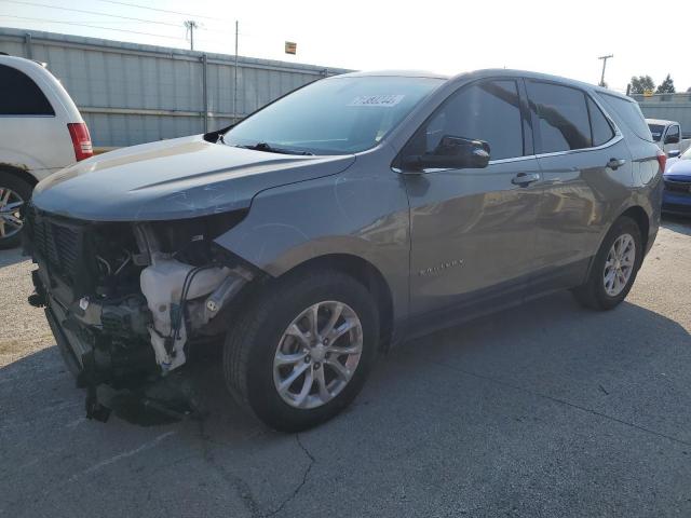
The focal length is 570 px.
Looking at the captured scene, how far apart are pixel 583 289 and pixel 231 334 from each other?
3.28m

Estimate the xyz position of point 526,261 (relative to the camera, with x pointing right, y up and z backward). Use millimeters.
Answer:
(1210, -18, -3805)

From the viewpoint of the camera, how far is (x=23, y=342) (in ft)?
12.4

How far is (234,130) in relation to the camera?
4.04 metres

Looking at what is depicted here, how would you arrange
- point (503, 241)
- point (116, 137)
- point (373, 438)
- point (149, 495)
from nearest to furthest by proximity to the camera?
point (149, 495) < point (373, 438) < point (503, 241) < point (116, 137)

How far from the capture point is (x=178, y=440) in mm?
2779

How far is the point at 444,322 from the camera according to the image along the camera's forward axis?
3.41m

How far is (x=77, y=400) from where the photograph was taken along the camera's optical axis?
3.08 meters

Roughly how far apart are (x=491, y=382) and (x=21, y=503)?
2536mm

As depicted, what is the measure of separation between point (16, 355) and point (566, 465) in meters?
3.26

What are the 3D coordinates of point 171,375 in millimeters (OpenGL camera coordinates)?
(-807, -537, -2633)

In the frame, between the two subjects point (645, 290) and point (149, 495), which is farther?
point (645, 290)

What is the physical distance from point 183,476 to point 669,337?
376 cm

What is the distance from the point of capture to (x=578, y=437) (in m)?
2.93

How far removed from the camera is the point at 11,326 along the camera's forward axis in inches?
158

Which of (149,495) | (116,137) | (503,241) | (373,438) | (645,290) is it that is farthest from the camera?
(116,137)

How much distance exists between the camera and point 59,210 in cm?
261

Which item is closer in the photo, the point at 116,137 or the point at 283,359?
the point at 283,359

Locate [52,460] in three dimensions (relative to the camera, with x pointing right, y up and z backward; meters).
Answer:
(-1.33, -0.92, -2.59)

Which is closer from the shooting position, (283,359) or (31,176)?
(283,359)

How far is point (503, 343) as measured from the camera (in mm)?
4129

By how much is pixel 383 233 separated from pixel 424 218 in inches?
12.1

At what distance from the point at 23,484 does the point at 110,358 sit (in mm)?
629
